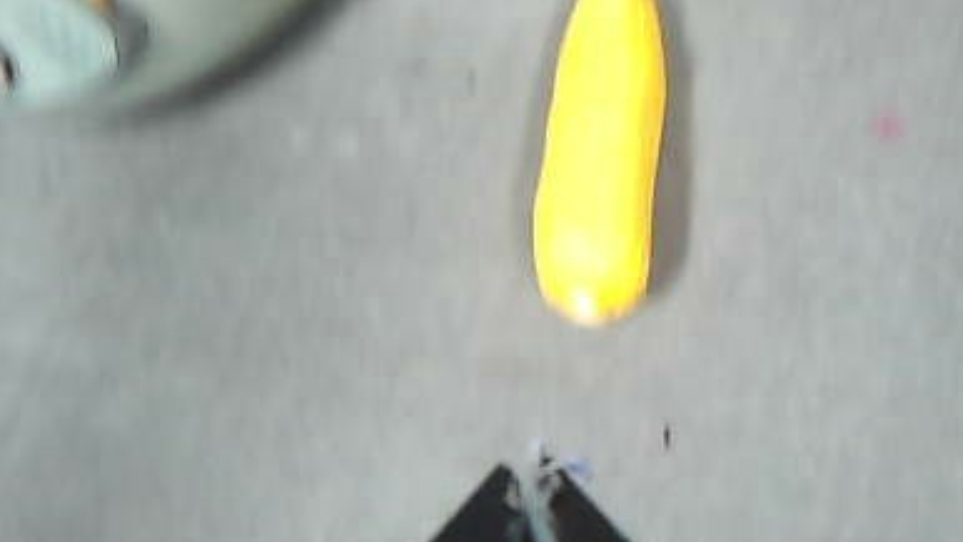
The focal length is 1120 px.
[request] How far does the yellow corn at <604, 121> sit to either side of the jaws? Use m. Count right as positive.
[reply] 0.023
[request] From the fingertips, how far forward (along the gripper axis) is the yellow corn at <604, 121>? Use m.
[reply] 0.261
